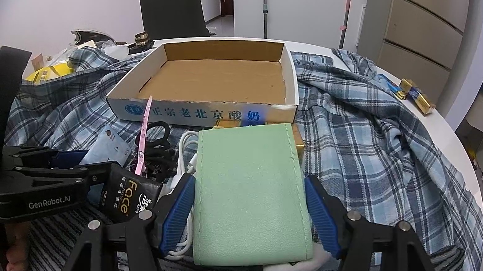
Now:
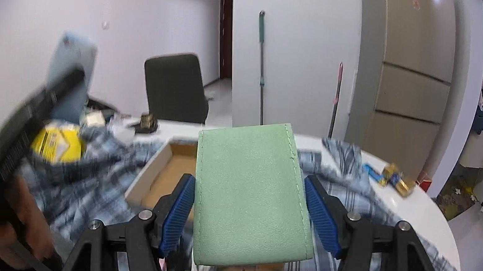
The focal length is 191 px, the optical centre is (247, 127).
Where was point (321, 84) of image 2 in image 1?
[328, 13]
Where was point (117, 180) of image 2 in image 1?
[105, 91]
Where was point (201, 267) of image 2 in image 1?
[190, 166]
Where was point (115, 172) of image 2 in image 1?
[103, 82]
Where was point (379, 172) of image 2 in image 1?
[397, 84]
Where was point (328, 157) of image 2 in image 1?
[340, 62]
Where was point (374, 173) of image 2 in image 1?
[391, 84]
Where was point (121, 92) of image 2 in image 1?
[119, 36]
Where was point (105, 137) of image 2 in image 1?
[95, 56]
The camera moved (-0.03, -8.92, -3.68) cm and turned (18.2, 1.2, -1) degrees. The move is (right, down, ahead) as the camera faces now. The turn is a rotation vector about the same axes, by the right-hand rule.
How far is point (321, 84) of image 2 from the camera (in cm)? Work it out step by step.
Match in image 1: (328, 13)
Lens distortion: too large to triangulate
Estimated depth ≈ 131.6 cm
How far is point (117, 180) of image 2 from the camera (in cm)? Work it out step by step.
Match in image 1: (105, 91)
Lens distortion: too large to triangulate
Estimated depth ≈ 31.4 cm
